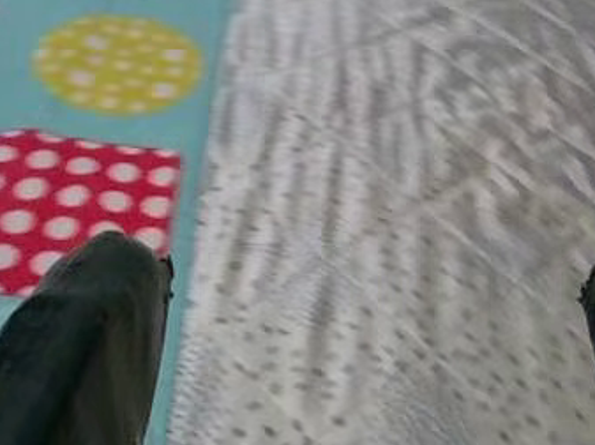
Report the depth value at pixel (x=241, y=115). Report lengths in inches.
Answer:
22.6 inches.
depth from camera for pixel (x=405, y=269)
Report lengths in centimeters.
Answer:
48.9 centimeters.
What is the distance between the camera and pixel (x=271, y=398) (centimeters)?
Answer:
40.1 centimeters.
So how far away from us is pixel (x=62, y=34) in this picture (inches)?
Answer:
23.6 inches.
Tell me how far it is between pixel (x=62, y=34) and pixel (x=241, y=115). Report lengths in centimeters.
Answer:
16.5 centimeters.
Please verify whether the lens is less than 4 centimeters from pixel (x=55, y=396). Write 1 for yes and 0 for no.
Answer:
0
